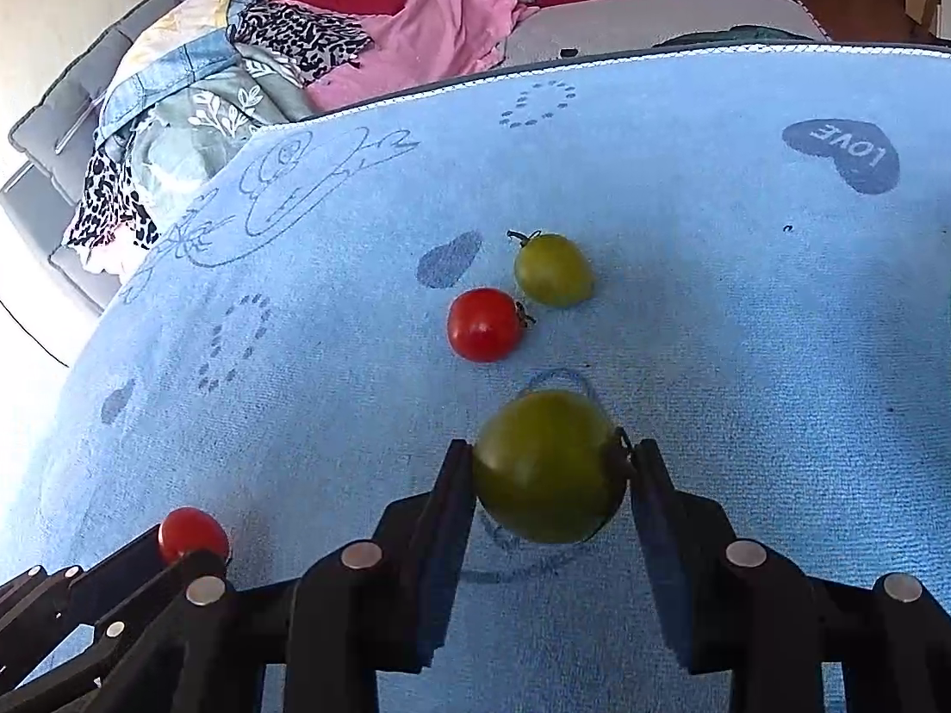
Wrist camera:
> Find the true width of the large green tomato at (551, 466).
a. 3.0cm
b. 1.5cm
a
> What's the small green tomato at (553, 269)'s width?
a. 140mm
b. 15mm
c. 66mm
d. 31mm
d
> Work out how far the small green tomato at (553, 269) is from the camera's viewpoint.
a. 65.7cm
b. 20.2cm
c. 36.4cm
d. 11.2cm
b
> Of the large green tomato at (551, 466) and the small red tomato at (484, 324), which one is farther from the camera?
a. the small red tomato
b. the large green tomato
a
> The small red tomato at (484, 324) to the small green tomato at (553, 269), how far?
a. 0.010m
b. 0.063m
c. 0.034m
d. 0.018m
c
